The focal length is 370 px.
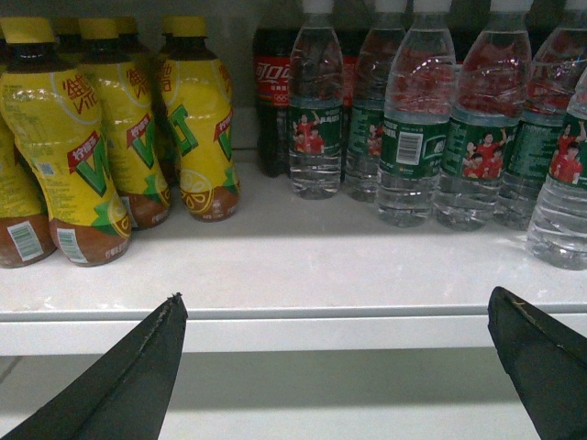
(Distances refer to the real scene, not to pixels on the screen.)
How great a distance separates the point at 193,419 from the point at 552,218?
18.44 inches

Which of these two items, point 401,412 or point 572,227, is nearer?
point 572,227

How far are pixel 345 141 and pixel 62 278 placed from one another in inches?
13.25

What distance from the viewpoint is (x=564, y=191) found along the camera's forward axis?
31.5cm

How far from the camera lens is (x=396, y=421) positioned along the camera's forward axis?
47.3cm

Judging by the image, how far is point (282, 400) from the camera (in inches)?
19.61

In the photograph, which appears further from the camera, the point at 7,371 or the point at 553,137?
the point at 7,371

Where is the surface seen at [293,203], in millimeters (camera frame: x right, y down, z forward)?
(-10, -35, 464)

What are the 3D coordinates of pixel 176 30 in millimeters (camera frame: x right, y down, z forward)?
(-115, -184, 336)

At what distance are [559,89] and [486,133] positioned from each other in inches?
2.80

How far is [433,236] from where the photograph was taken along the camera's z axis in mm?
395

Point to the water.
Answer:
(417, 137)

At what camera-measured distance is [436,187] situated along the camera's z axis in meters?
0.39

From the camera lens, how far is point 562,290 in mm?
320

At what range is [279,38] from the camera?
429 mm

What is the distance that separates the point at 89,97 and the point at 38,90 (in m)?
0.04

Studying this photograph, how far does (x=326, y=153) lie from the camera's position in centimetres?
43.8

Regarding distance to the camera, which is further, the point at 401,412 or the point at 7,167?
the point at 401,412
